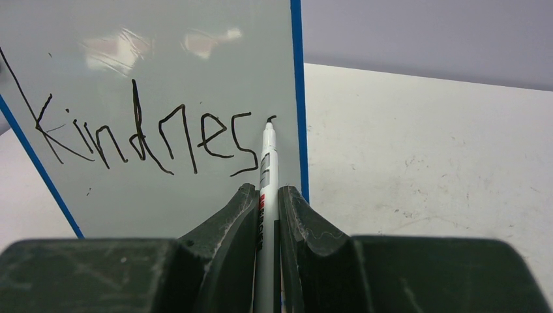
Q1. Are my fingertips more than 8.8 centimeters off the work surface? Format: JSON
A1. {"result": true}

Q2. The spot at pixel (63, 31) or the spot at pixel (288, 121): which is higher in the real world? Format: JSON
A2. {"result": "spot at pixel (63, 31)"}

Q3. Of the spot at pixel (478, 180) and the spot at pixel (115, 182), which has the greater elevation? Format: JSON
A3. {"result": "spot at pixel (115, 182)"}

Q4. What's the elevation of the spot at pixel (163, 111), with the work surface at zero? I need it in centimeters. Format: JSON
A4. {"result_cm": 22.2}

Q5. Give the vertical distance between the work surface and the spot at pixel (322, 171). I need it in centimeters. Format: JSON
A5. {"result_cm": 0.0}

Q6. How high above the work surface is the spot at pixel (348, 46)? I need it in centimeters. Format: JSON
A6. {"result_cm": 3.3}

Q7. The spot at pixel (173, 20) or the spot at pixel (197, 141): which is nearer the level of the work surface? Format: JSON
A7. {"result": "spot at pixel (197, 141)"}

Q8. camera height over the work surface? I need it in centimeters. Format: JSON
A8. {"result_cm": 33.4}

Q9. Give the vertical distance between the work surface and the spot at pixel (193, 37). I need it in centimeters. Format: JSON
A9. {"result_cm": 26.4}

